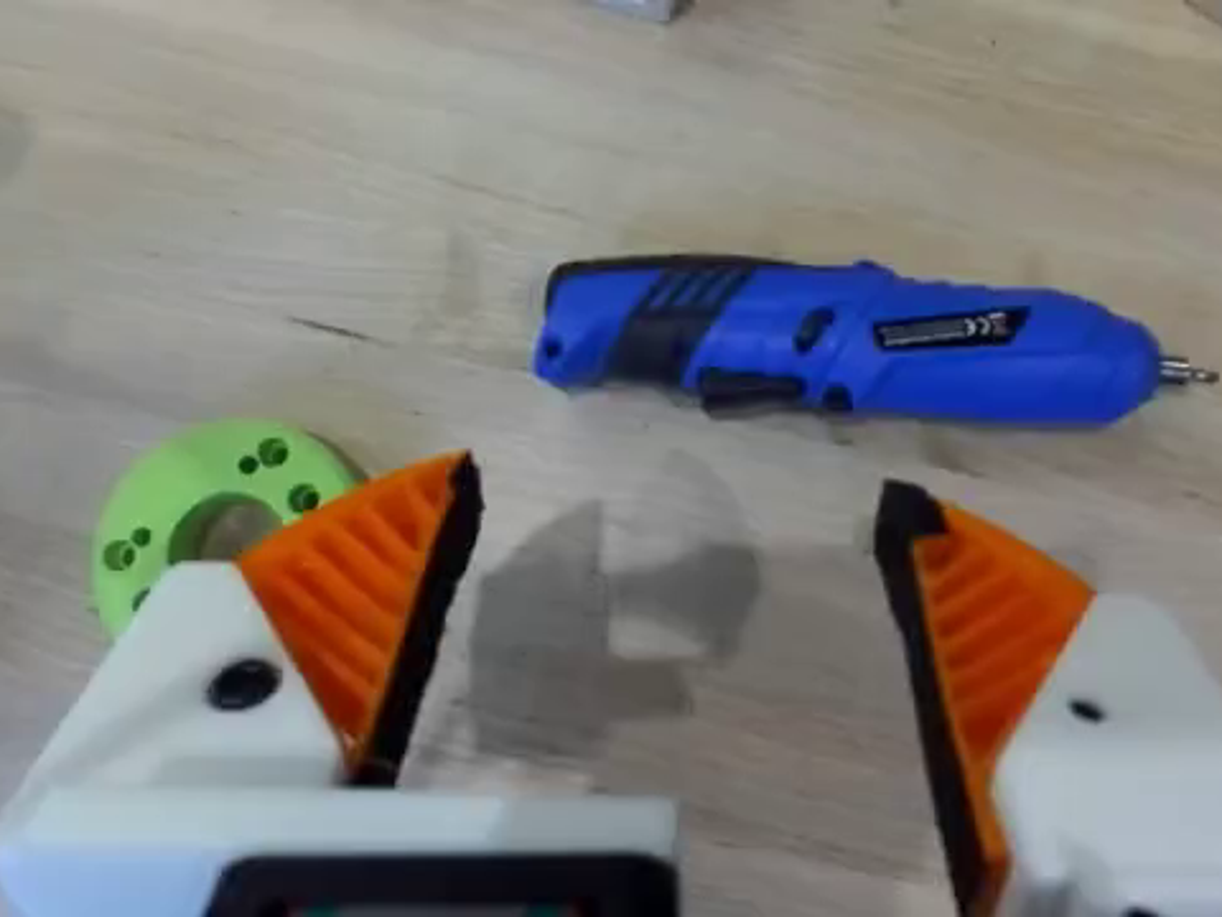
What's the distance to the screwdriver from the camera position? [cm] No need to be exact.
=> 29
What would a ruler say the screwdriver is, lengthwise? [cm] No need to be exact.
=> 20
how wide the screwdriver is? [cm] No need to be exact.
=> 5
